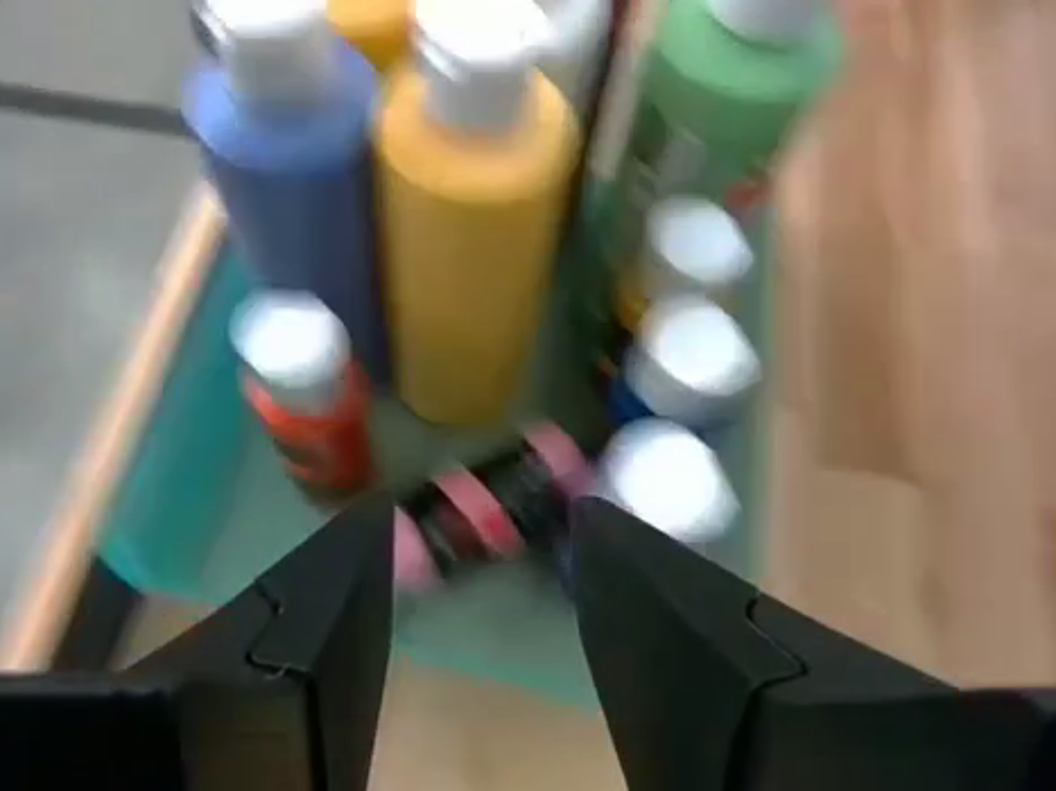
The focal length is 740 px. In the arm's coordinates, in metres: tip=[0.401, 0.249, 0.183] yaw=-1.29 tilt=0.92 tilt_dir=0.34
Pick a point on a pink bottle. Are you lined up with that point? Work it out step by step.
Pink bottle: at (473, 518)
Going straight down, the gripper lands at: (487, 726)
Offset right in the picture ~ -0.001 m
Offset up in the picture ~ 0.057 m
Picture right, in the arm's axes = (cos(yaw), sin(yaw)) = (cos(-1.29), sin(-1.29)) = (0.277, -0.961)
Picture up, in the arm's axes = (-sin(yaw), cos(yaw)) = (0.961, 0.277)
Move = offset right * picture right + offset up * picture up = -0.001 * (0.277, -0.961) + 0.057 * (0.961, 0.277) = (0.054, 0.017) m
Goal = tip + move = (0.401, 0.249) + (0.054, 0.017) = (0.455, 0.266) m
Distance to move = sqrt(0.054**2 + 0.017**2) = 0.057 m
Lined up (within 0.02 m)? 0.057 >= 0.02, so no
